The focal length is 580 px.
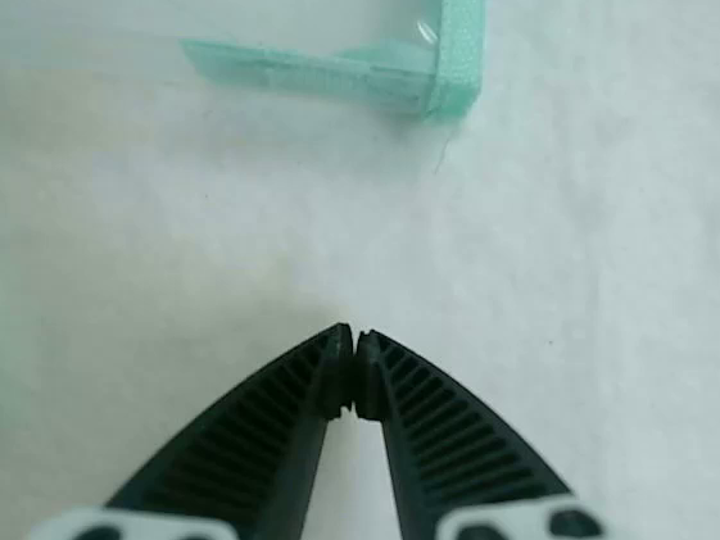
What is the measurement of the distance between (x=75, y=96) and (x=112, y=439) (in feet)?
0.302

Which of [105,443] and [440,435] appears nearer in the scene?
[440,435]

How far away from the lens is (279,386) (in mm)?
112

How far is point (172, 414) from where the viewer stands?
15.2cm

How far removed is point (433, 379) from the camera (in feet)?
0.367

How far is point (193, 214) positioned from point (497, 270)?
0.276ft

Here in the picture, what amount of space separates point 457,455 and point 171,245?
0.325 ft

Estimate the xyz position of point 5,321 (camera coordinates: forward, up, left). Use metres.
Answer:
(0.154, -0.013, 0.091)

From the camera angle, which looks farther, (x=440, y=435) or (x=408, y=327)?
(x=408, y=327)

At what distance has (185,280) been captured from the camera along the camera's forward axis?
0.514 feet

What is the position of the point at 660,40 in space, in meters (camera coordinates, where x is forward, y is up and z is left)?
(0.163, 0.066, -0.086)

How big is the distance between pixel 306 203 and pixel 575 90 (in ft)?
0.275

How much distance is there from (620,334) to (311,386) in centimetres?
9.2

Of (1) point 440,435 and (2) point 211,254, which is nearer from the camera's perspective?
(1) point 440,435

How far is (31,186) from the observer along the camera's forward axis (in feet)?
0.524

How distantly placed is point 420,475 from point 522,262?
84 mm

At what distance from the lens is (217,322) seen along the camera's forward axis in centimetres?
15.4

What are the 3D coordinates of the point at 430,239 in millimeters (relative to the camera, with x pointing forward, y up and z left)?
(156, 8, -19)

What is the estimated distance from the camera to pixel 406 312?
0.499ft

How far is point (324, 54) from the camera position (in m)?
0.164

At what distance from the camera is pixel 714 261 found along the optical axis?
0.506ft
